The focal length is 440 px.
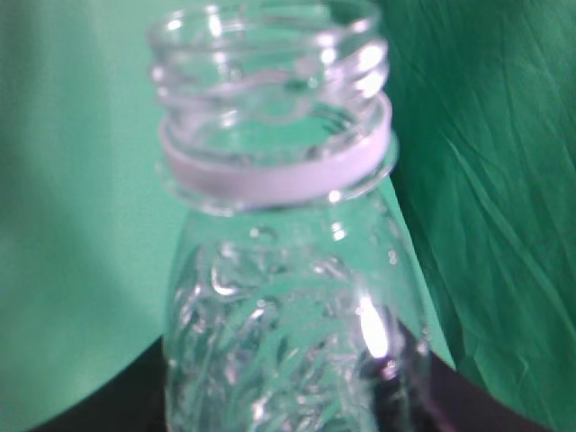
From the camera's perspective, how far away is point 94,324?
189 mm

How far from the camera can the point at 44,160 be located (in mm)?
204

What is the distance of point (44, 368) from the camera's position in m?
0.170

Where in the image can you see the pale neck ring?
(274, 172)

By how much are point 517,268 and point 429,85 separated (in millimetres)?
182

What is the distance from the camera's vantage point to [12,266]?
177 millimetres

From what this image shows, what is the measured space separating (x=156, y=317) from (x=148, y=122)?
0.364ft

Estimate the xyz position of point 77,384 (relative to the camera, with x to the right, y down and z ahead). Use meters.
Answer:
(-0.084, 0.073, 0.176)

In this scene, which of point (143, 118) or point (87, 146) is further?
point (143, 118)

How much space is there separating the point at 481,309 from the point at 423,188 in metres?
0.117

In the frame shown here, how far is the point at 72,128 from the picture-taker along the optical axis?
8.69 inches

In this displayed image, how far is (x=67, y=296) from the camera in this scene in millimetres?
187

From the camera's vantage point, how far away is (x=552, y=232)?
1.150ft

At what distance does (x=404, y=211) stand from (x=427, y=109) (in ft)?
0.328

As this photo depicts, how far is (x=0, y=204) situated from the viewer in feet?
0.603

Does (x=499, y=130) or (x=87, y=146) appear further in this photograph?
(x=499, y=130)

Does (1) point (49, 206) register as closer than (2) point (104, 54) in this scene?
Yes

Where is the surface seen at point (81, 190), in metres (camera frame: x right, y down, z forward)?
(-0.099, -0.005, 0.210)
